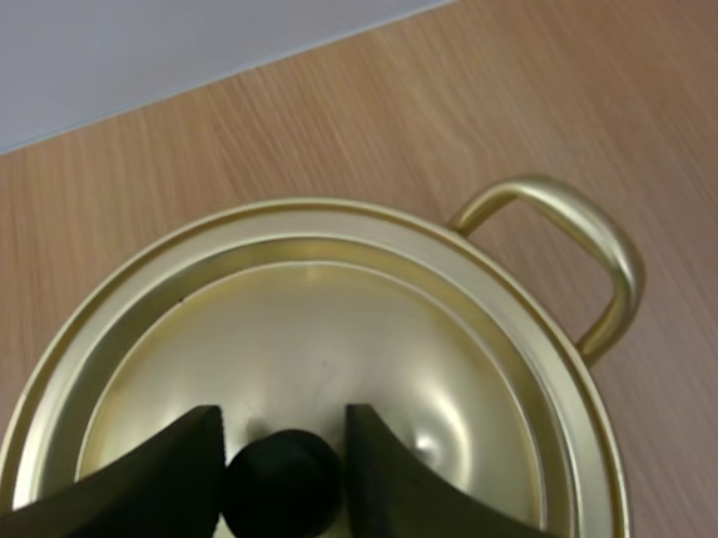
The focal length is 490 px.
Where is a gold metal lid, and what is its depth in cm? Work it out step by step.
Location: (282, 312)
Edges: (70, 318), (595, 390)
Size in pixels = √((595 − 70)² + (390 − 318)²) = 530 px
True size ≈ 15.2 cm
Distance = focal length × true size / size in pixels = 490 × 15.2 / 530 = 14.1 cm
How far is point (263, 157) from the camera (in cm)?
23.9
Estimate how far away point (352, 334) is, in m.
0.14
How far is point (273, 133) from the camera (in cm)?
24.2
